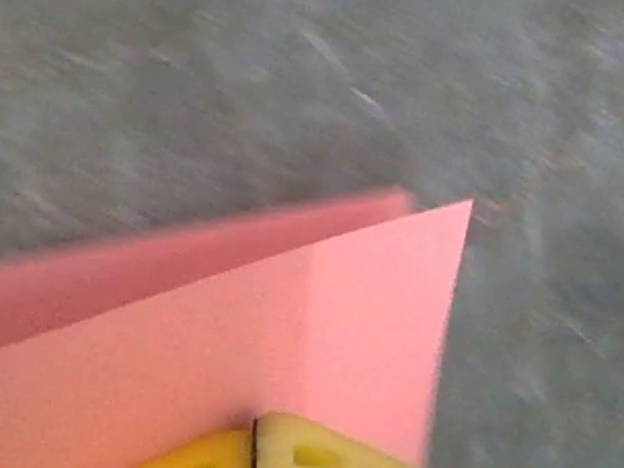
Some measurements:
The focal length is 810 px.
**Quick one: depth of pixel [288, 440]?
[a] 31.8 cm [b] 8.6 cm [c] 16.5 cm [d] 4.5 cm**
[b]

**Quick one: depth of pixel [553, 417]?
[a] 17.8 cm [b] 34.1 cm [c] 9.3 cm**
[a]

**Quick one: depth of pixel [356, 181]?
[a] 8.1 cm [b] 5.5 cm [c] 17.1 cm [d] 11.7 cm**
[d]

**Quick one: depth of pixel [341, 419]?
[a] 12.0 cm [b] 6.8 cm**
[a]

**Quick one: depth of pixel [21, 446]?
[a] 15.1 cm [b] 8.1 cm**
[b]

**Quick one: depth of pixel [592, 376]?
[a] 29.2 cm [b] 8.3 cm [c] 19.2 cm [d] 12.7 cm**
[c]

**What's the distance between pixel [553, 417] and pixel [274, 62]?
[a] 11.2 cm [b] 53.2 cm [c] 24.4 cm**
[a]

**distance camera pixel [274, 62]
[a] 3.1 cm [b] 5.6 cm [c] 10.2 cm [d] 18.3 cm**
[c]

